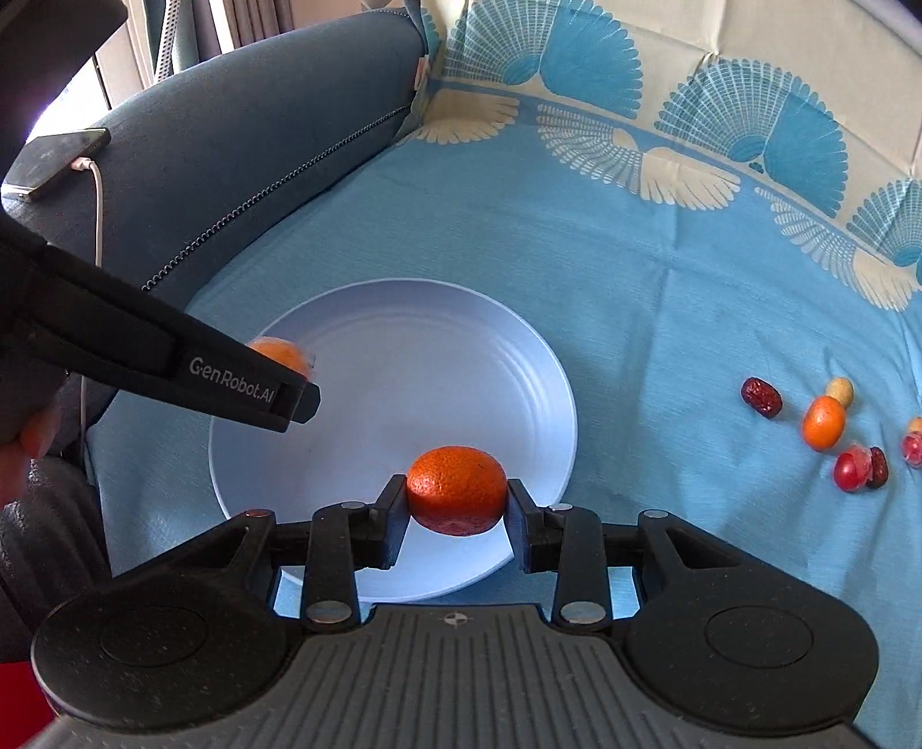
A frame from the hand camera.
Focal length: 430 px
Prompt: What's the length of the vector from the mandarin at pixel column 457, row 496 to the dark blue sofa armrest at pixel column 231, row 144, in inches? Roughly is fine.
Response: Roughly 13 inches in a straight line.

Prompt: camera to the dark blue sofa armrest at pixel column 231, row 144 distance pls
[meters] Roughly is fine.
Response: 0.27 meters or so.

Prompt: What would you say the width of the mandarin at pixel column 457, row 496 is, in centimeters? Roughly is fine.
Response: I'd say 3 centimeters.

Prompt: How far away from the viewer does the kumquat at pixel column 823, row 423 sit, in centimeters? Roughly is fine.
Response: Approximately 20 centimeters.

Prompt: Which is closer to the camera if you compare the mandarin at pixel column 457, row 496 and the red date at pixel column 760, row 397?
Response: That would be the mandarin.

